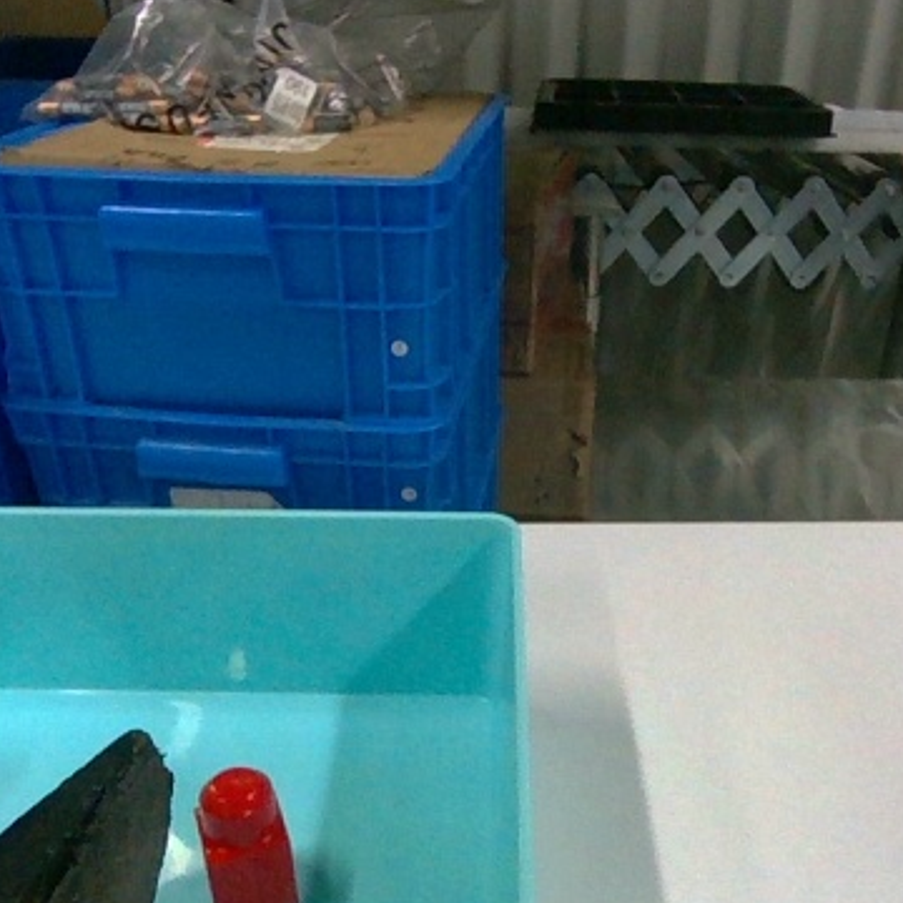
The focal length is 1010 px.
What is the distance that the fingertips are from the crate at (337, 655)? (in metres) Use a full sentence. The Euclidean distance from the gripper fingertips to the crate at (337, 655) is 0.393 m.
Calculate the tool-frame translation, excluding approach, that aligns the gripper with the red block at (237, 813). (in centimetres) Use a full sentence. The alignment correction needed for the red block at (237, 813) in gripper coordinates is 10.0 cm to the left and 19.5 cm down.
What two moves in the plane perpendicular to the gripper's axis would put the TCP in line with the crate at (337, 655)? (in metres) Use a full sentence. Aligning the claw with the crate at (337, 655) in the tool frame takes 0.086 m to the left and 0.224 m down.
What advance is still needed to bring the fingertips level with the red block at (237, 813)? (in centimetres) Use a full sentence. The forward distance from the fingertips along the gripper's axis to the red block at (237, 813) is 18.1 cm.
